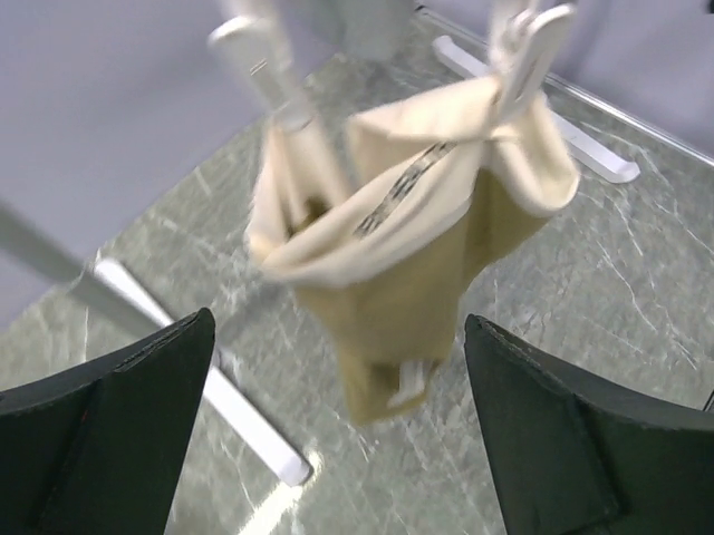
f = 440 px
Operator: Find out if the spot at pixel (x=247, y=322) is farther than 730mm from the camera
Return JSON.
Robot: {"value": false}
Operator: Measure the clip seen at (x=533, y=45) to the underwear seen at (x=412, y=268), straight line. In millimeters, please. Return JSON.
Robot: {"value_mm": 104}
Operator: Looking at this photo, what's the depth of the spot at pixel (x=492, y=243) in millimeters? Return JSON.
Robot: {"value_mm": 238}
